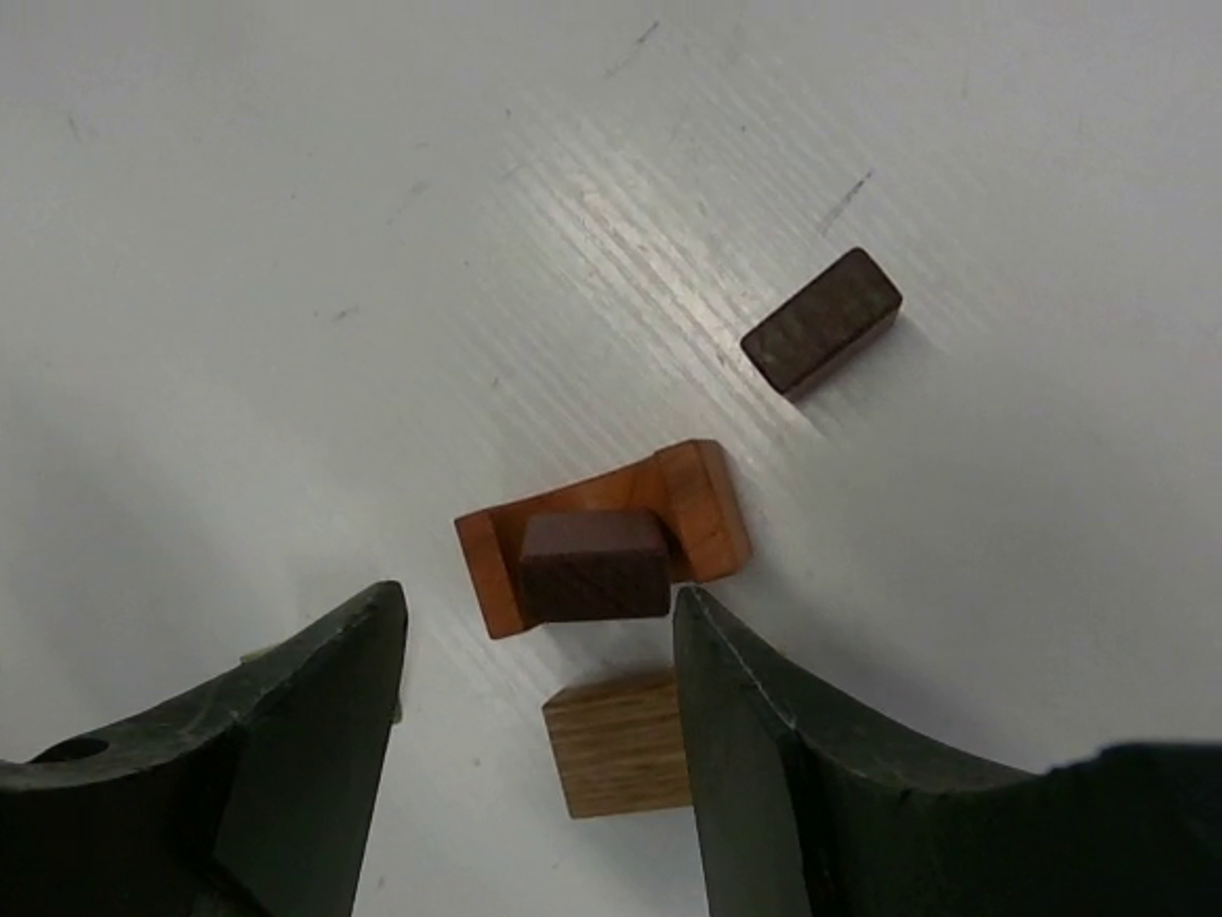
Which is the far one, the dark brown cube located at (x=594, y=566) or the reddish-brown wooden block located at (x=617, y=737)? Looks like the reddish-brown wooden block.
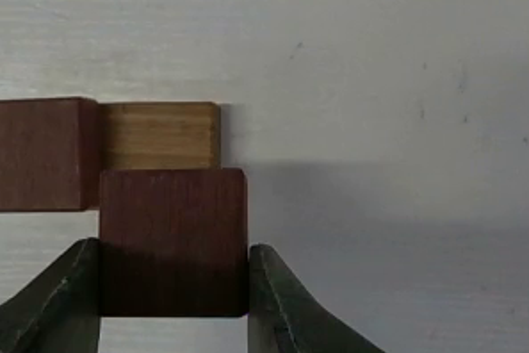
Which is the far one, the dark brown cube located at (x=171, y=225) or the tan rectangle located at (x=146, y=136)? Looks like the tan rectangle.
